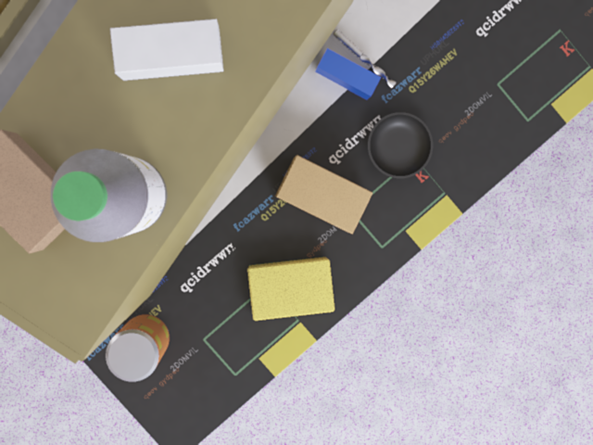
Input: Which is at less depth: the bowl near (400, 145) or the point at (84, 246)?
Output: The point at (84, 246).
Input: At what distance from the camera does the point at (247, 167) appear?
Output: ~41.7 inches.
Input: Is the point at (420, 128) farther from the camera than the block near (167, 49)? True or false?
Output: True.
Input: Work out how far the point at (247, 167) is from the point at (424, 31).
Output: ~12.4 inches.
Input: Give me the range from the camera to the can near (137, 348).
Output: ~37.0 inches.
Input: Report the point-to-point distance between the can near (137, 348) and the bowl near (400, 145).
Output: ~17.9 inches.
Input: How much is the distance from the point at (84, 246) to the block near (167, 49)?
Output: ~7.1 inches.
